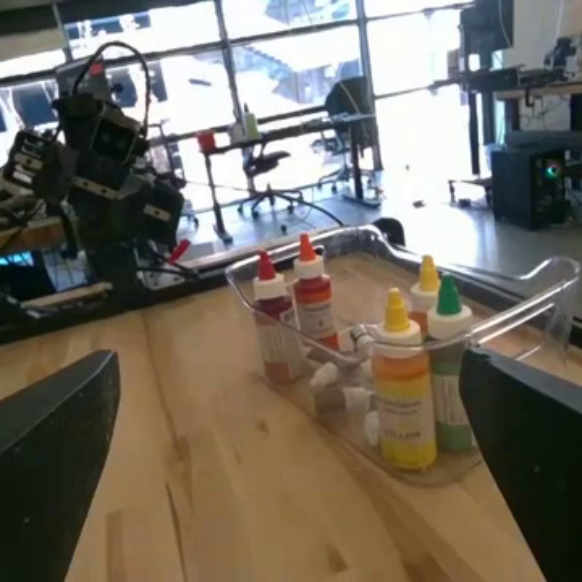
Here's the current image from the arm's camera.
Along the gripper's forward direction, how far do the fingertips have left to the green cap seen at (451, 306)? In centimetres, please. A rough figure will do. 21 centimetres
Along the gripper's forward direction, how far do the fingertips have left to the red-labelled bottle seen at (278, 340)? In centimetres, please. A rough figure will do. 34 centimetres
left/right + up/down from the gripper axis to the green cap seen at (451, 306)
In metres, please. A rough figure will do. right 0.12 metres / down 0.07 metres
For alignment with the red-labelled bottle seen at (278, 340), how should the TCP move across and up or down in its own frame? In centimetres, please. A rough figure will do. right 1 centimetre, then down 15 centimetres
